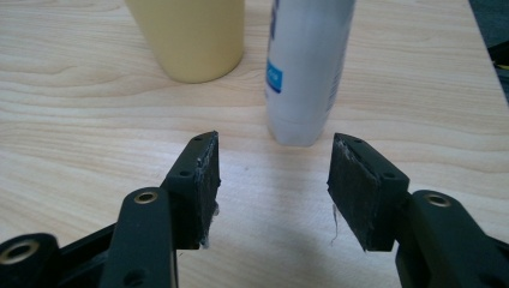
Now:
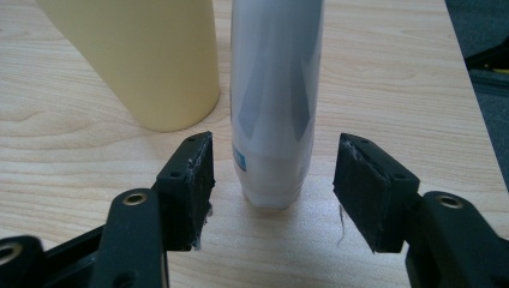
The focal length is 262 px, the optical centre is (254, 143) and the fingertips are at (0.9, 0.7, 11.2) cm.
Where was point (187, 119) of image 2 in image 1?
[213, 72]
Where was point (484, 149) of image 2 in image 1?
[497, 100]
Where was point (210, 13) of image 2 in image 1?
out of view
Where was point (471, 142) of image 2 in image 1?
[485, 94]
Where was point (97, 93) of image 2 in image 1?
[125, 51]
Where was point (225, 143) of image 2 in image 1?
[250, 92]
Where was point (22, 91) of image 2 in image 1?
[54, 49]
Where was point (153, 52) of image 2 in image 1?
out of view
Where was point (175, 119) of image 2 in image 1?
[202, 72]
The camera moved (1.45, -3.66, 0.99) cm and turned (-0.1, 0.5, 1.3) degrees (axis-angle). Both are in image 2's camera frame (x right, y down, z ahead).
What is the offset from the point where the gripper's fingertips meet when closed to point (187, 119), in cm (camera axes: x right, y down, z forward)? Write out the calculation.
Same point in image 1: (213, 72)
Lens distortion: small
Without the rotation = (213, 72) rotated by (0.1, -0.5, -1.3) degrees = (209, 72)
Disparity in y = 72 - 119 = -47 px
Pixels from centre = 72 - 143 = -71 px
Depth = (focal length * move down - pixels from centre * move ahead) / disparity = (262 * (-3.66) - (-71) * 0.99) / (-47) = (-958.92 - (-70.29)) / (-47) = -888.63 / (-47) = 18.9 cm
Right of the camera = (x - centre x) * depth / focal length = (187 - 254) * 18.9 / 262 = -4.8 cm
Down from the camera = (y - centre y) * depth / focal length = (119 - 143) * 18.9 / 262 = -1.7 cm
From the fingertips = (right, down, depth) - fingertips = (-4.8, -1.7, 18.9) - (0.9, 0.7, 11.2) = (-5.7, -2.4, 7.7) cm
Between the fingers? no
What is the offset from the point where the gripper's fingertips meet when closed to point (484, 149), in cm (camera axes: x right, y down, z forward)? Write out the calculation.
Same point in image 1: (497, 100)
Lens distortion: small
Without the rotation = (497, 100) rotated by (0.1, -0.5, -1.3) degrees = (492, 94)
Disparity in y = 94 - 149 = -55 px
Pixels from centre = 94 - 143 = -49 px
Depth = (focal length * move down - pixels from centre * move ahead) / disparity = (262 * (-3.66) - (-49) * 0.99) / (-55) = (-958.92 - (-48.51)) / (-55) = -910.41 / (-55) = 16.6 cm
Right of the camera ~ 14.8 cm
Down from the camera ~ 0.4 cm
From the fingertips = (right, down, depth) - fingertips = (14.8, 0.4, 16.6) - (0.9, 0.7, 11.2) = (13.9, -0.3, 5.4) cm
Between the fingers? no
